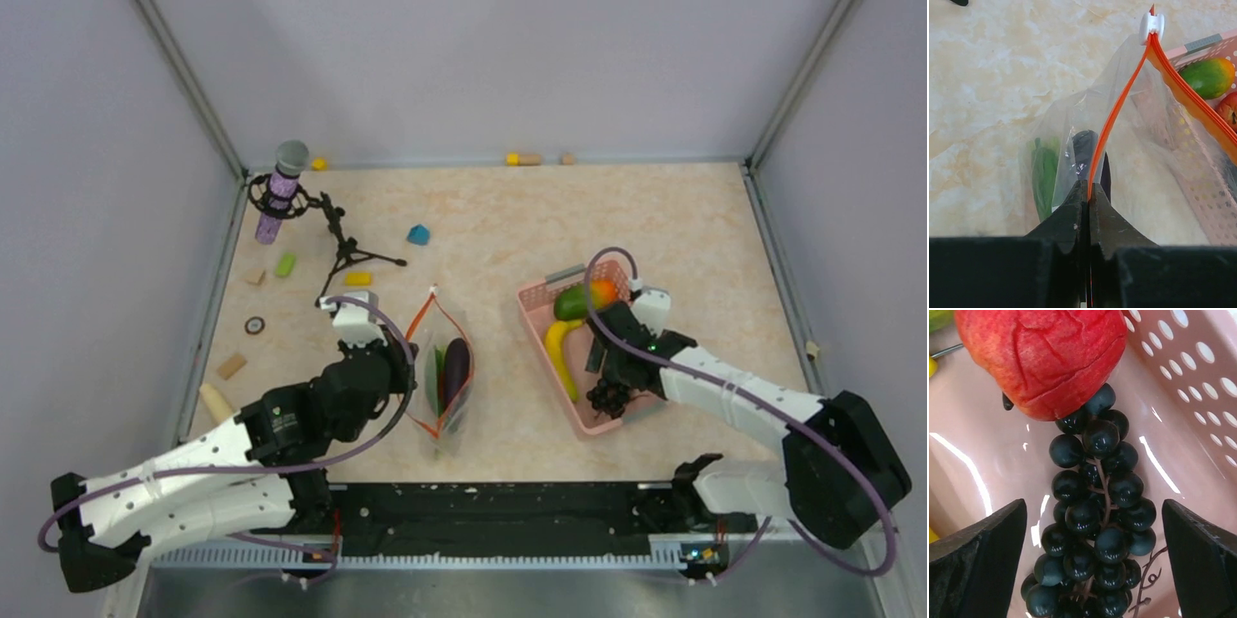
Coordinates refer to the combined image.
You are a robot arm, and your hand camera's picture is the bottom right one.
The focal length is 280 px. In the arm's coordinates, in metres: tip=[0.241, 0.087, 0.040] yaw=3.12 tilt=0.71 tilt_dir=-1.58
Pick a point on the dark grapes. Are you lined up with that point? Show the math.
Dark grapes: pixel (1096, 502)
Spot straight below the gripper: (1094, 504)
Error right in the picture ≈ 0.001 m
Error up in the picture ≈ 0.000 m
Picture right, in the arm's axes = (cos(yaw), sin(yaw)) = (cos(3.12), sin(3.12)) = (-1.000, 0.022)
Picture up, in the arm's axes = (-sin(yaw), cos(yaw)) = (-0.022, -1.000)
Move = error right * picture right + error up * picture up = 0.001 * (-1.000, 0.022) + 0.000 * (-0.022, -1.000) = (-0.001, 0.000) m
New position = tip + move = (0.241, 0.087) + (-0.001, 0.000) = (0.240, 0.087) m
Distance to move = sqrt((-0.001)^2 + 0.000^2) = 0.001 m
Lined up (within 0.02 m)? 0.001 < 0.02, so yes
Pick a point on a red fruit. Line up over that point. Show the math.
Red fruit: pixel (1041, 355)
Spot straight below the gripper: (1094, 504)
Error right in the picture ≈ -0.017 m
Error up in the picture ≈ 0.067 m
Picture right, in the arm's axes = (cos(yaw), sin(yaw)) = (cos(3.12), sin(3.12)) = (-1.000, 0.022)
Picture up, in the arm's axes = (-sin(yaw), cos(yaw)) = (-0.022, -1.000)
Move = error right * picture right + error up * picture up = -0.017 * (-1.000, 0.022) + 0.067 * (-0.022, -1.000) = (0.016, -0.067) m
New position = tip + move = (0.241, 0.087) + (0.016, -0.067) = (0.257, 0.020) m
Distance to move = sqrt(0.016^2 + (-0.067)^2) = 0.069 m
Lined up already (within 0.02 m)? 0.069 >= 0.02, so no
